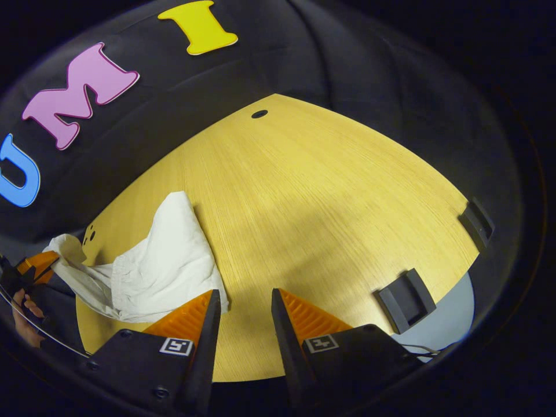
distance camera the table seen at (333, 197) Around 29.4 cm.
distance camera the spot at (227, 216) Around 34.1 cm.
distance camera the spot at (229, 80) Around 50.8 cm.
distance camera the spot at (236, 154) Around 46.8 cm.
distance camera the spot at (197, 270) Around 24.3 cm.
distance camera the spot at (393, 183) Around 26.9 cm.
